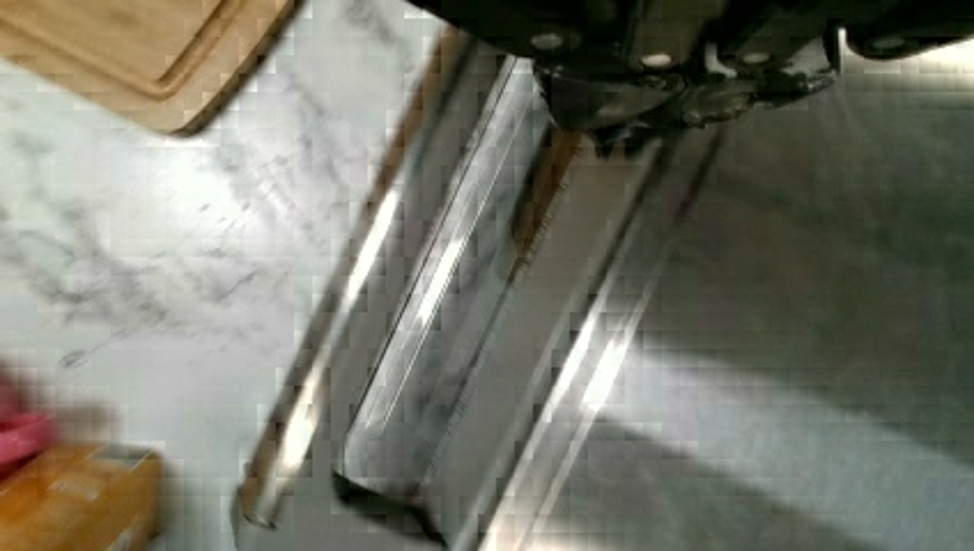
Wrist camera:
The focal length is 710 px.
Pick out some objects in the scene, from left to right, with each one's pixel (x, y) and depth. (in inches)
pink object: [24, 435], 12.0 in
orange box: [72, 497], 12.0 in
wooden cutting board: [161, 65], 13.3 in

